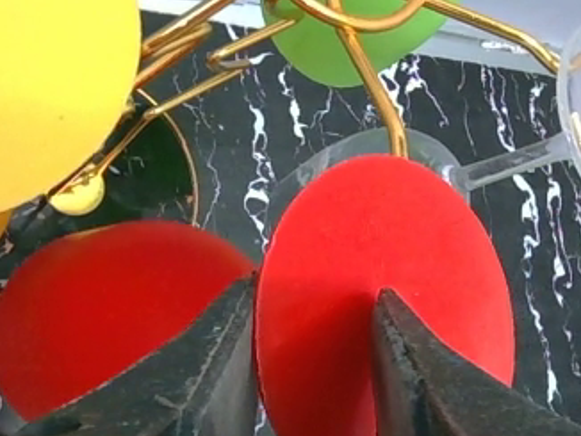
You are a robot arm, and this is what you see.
Q1. depth from camera for the point at (435, 324)
[cm]
A1. It's 15.2 centimeters away.

Q2. At what distance from the camera does the point at (305, 415) appear in cm?
A2. The depth is 13.2 centimeters.

Q3. How do the point at (40, 129) and the point at (346, 41) compare, which is closer to the camera?
A3. The point at (40, 129) is closer.

Q4. What is the Euclidean distance between the point at (111, 2) and the point at (346, 41) in cm?
A4. ~7.0 centimeters

Q5. Let me know the depth of the point at (111, 2). [cm]
A5. Roughly 12.9 centimeters.

Q6. How far off is the point at (305, 415) from the point at (86, 175) in cm?
A6. Just about 30.7 centimeters.

